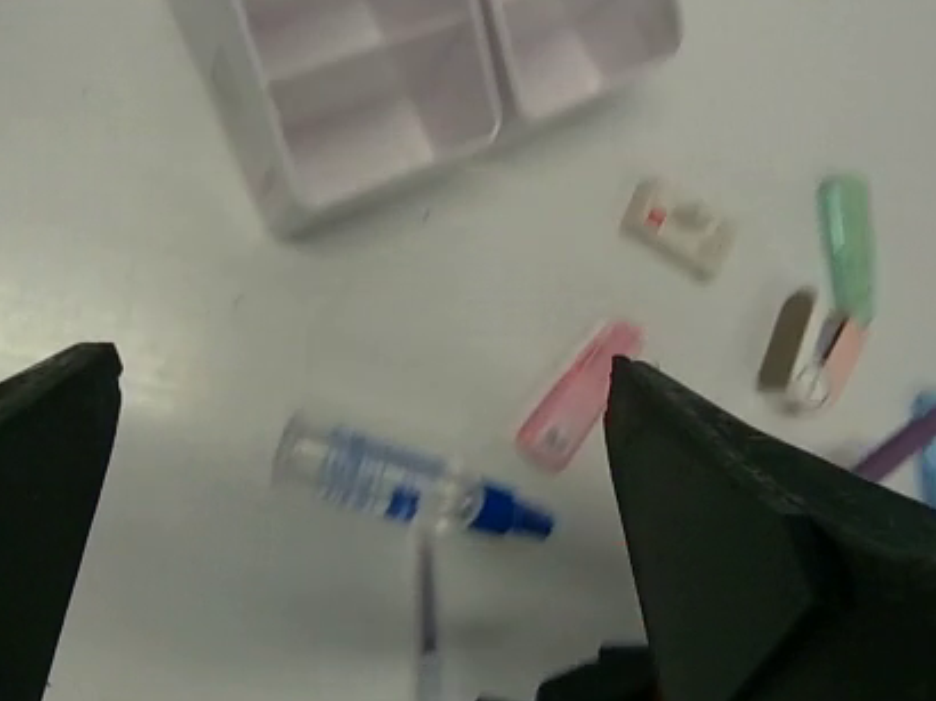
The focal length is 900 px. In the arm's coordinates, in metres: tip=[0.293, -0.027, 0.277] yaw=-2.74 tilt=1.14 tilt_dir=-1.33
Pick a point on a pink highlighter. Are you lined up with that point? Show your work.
Pink highlighter: pixel (567, 412)
Where the gripper would land, going straight down: (189, 439)
Gap right in the image ~ 0.174 m
Gap up in the image ~ 0.015 m
Image right, in the arm's axes = (cos(yaw), sin(yaw)) = (cos(-2.74), sin(-2.74)) = (-0.920, -0.391)
Image up, in the arm's axes = (-sin(yaw), cos(yaw)) = (0.391, -0.920)
Move = gap right * image right + gap up * image up = 0.174 * (-0.920, -0.391) + 0.015 * (0.391, -0.920) = (-0.154, -0.082) m
Goal = tip + move = (0.293, -0.027) + (-0.154, -0.082) = (0.139, -0.109) m
Length of the move = sqrt((-0.154)**2 + (-0.082)**2) = 0.174 m
Lined up (within 0.02 m)? 0.174 >= 0.02, so no
